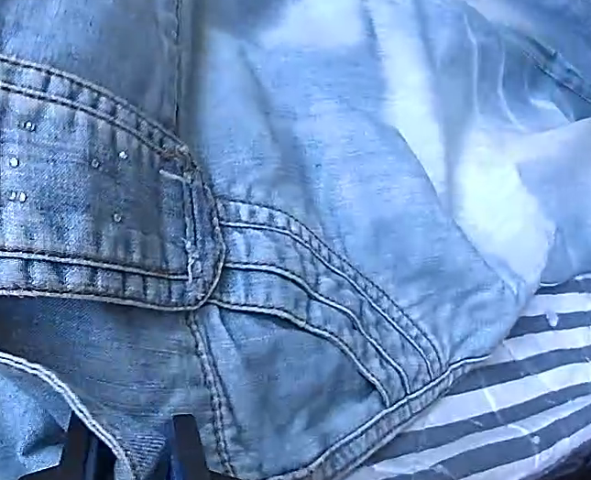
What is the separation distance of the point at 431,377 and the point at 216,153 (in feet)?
0.377

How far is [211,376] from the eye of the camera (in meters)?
0.146

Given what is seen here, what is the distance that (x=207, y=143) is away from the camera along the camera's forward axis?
177 mm

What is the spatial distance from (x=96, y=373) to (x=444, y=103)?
22.9 cm

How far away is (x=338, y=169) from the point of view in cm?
21.0

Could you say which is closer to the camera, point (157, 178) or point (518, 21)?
point (157, 178)

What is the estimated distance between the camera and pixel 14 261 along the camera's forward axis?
0.102 m

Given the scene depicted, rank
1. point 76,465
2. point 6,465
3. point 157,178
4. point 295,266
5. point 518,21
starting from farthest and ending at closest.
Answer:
point 518,21 → point 295,266 → point 157,178 → point 6,465 → point 76,465

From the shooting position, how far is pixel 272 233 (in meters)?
0.178

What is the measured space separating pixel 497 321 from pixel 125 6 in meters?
0.185

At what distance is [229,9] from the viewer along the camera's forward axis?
20.8cm

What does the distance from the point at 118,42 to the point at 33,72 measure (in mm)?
34

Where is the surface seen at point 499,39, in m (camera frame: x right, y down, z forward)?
(0.149, -0.135, 0.358)

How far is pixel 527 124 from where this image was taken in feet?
1.246

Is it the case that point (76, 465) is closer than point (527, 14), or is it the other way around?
point (76, 465)

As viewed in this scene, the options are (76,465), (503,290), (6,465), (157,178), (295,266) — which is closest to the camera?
(76,465)

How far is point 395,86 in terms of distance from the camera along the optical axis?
256 millimetres

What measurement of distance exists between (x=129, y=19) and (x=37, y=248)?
78mm

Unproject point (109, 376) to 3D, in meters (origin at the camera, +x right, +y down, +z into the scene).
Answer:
(-0.041, 0.031, 0.120)

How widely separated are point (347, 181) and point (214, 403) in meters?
0.101

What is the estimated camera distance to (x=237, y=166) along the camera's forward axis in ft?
0.591

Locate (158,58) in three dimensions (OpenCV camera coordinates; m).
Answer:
(-0.038, -0.054, 0.158)

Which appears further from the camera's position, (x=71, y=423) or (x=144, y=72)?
(x=144, y=72)
